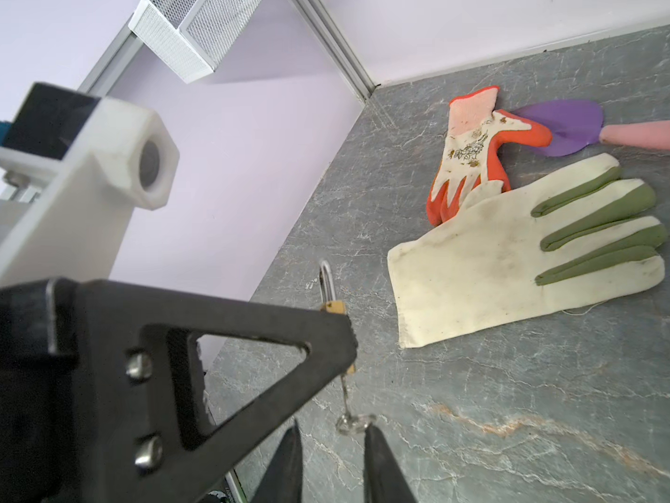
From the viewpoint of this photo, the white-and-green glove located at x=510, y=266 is 329 millimeters away.
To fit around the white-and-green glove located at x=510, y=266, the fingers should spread 128 millimeters.
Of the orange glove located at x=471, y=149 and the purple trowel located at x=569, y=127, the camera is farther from the orange glove.
